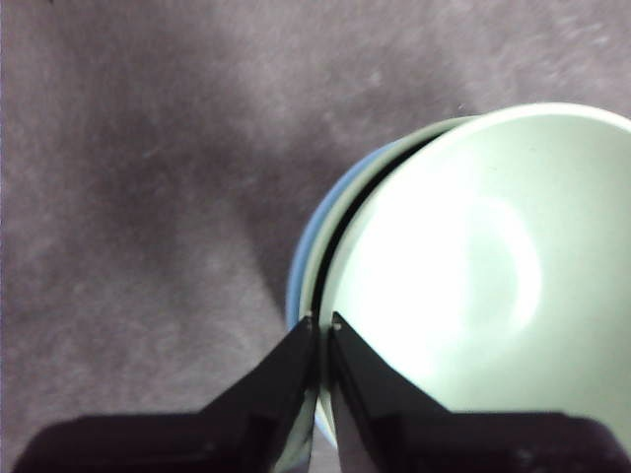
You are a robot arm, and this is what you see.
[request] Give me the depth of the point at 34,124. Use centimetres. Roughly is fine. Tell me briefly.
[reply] Somewhere near 20 cm.
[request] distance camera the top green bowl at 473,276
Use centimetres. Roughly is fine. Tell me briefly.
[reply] Somewhere near 18 cm.
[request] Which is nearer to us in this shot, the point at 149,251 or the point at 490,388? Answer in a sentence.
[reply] Pretty sure it's the point at 490,388.
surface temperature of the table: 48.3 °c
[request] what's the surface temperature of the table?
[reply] the table's surface temperature is 48.3 °c.
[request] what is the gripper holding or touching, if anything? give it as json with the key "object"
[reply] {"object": "rim of the top pale green bowl"}
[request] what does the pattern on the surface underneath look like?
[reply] it's a dark greyish-purple with lighter mottled blotches.
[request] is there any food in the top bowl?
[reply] no, it's empty
